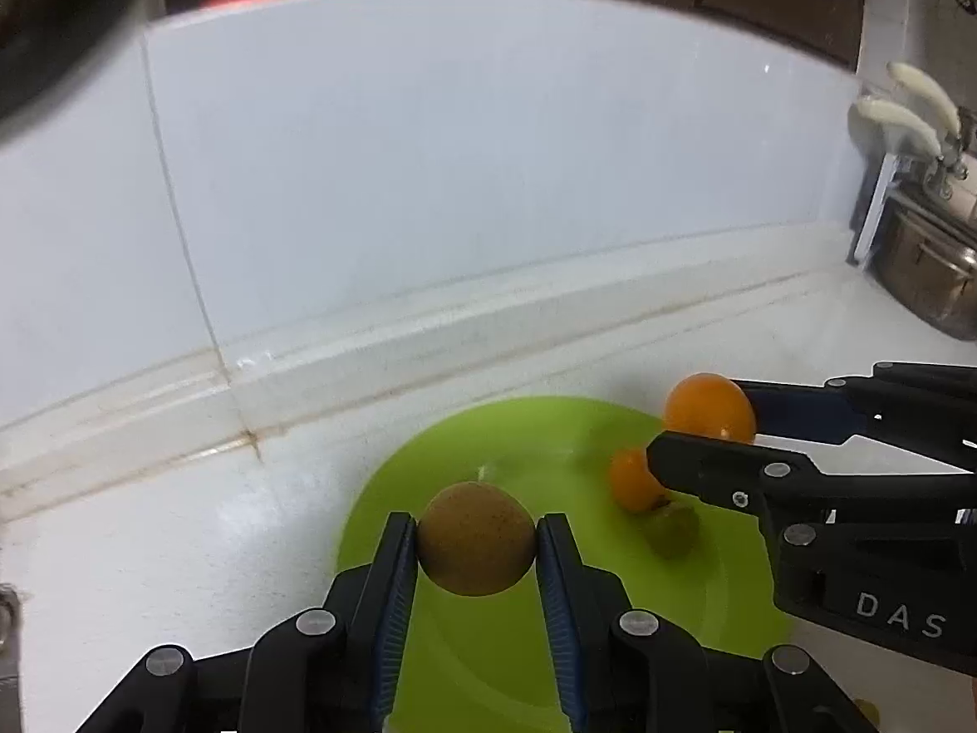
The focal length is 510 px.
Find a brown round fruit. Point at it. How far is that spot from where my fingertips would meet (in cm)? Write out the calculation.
Where the fingertips would meet: at (474, 530), depth: about 13.1 cm
Brown round fruit: at (474, 537), depth: about 10.4 cm
Forward = object depth - fingertip depth = 10.4 - 13.1 = -2.7 cm
Right of the fingertips: about 0.0 cm
Down from the fingertips: about -0.6 cm
Straight-line distance = sqrt(forward^2 + right^2 + down^2) = sqrt((-2.7)^2 + 0.0^2 + (-0.6)^2) = 2.8 cm
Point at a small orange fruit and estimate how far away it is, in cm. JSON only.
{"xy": [705, 405], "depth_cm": 14.8}
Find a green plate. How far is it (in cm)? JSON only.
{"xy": [474, 705], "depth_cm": 17.7}
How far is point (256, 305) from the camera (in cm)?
26.6
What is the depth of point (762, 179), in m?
0.385
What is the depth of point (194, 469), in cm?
27.9
